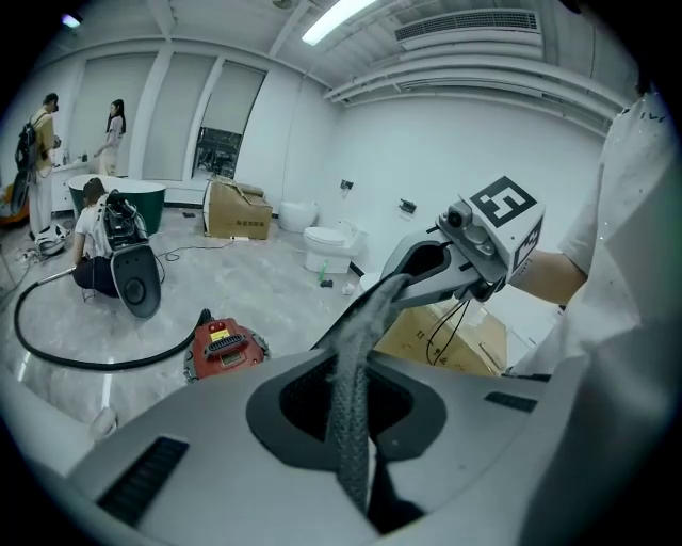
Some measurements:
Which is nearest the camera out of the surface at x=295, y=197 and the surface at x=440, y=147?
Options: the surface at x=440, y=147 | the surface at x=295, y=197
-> the surface at x=440, y=147
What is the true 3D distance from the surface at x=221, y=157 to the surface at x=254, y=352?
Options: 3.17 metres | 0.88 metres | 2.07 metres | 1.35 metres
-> 3.17 metres
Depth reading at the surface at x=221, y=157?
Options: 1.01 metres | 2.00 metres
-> 2.00 metres
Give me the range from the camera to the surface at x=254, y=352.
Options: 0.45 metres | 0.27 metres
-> 0.45 metres
